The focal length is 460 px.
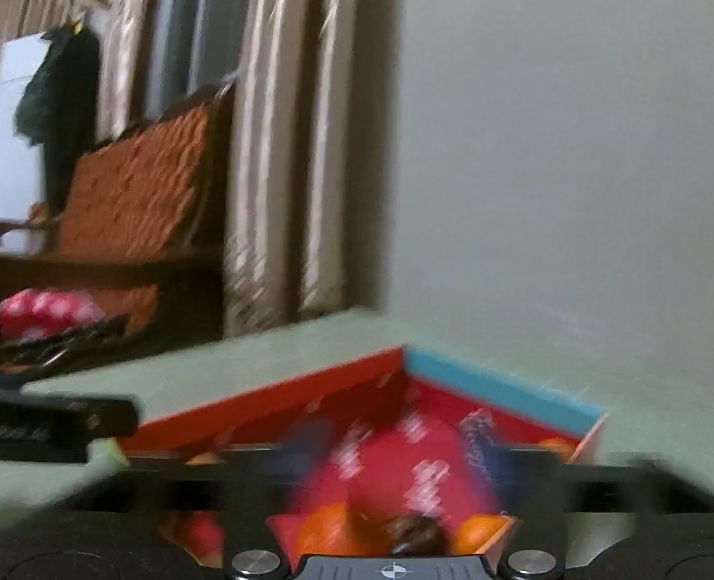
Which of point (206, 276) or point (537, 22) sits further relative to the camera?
point (206, 276)

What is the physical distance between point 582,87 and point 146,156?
38.44 inches

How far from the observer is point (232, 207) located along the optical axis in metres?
0.715

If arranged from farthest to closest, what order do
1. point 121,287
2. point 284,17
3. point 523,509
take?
point 121,287, point 284,17, point 523,509

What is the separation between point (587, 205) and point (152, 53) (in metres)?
1.963

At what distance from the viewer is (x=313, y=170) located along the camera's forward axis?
65.3 centimetres

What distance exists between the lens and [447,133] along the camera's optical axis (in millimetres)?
595

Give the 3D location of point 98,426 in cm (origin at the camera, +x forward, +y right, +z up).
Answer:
(16.1, -10.3, -5.2)

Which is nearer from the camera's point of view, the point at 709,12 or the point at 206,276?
the point at 709,12

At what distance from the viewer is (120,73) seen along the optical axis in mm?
1641

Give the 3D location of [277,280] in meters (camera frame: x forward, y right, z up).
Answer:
(0.674, -0.115, 0.014)

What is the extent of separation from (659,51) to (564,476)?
19.65 inches

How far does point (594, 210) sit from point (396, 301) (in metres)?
0.321

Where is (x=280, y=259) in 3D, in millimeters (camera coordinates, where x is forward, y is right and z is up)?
(672, -110, 44)

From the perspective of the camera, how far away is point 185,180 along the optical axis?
2.671 feet

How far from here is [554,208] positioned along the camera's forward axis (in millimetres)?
496

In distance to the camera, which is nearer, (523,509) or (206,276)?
(523,509)

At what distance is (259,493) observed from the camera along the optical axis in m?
0.076

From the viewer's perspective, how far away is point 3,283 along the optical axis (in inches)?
21.02

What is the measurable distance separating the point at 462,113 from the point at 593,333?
1.052ft

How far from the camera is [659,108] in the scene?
38.9 centimetres

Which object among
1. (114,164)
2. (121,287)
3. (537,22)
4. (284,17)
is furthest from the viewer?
(114,164)

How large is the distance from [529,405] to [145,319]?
2.414 feet
